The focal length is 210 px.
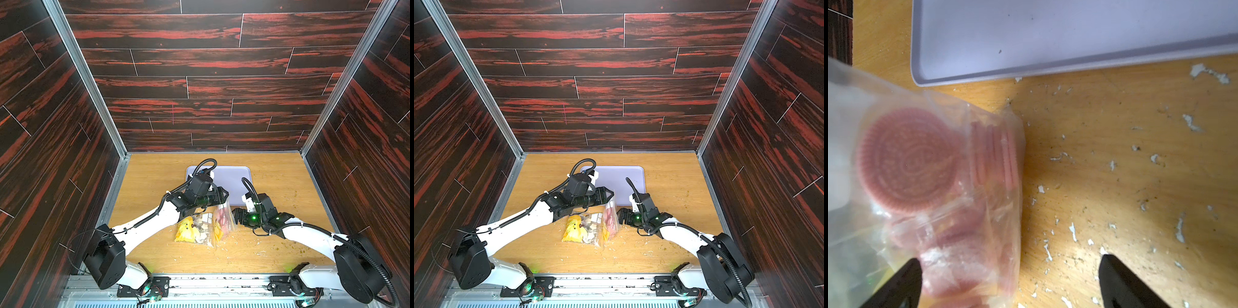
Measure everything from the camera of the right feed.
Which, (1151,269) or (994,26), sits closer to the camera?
(1151,269)

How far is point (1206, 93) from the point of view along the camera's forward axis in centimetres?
11.5

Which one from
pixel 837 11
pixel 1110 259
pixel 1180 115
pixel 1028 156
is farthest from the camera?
pixel 837 11

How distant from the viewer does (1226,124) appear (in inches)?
4.38

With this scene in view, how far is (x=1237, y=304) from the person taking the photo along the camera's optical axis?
0.111 metres

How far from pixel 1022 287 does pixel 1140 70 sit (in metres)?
0.178

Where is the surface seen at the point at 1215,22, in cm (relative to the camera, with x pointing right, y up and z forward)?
(8.7, 5.9, 11.0)

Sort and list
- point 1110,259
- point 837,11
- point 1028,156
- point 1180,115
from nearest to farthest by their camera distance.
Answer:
1. point 1110,259
2. point 1180,115
3. point 1028,156
4. point 837,11

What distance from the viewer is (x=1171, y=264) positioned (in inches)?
4.88

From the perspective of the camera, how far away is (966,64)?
21.3 cm

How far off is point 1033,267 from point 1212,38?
178mm

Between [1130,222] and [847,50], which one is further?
[847,50]

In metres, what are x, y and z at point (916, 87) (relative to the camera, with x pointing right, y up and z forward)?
(-0.174, 0.092, 0.281)

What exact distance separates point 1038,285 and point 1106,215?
8.2 cm

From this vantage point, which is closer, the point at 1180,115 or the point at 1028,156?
the point at 1180,115

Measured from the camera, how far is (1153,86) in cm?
12.6

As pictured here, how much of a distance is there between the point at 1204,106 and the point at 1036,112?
3.92 inches

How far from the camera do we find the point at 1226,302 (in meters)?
0.113

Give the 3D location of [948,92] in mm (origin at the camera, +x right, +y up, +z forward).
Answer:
(-103, 70, 236)

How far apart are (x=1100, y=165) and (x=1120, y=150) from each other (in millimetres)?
15

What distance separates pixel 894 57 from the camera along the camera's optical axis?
0.324 metres

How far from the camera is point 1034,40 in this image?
166 mm

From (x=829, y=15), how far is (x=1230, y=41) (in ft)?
2.597
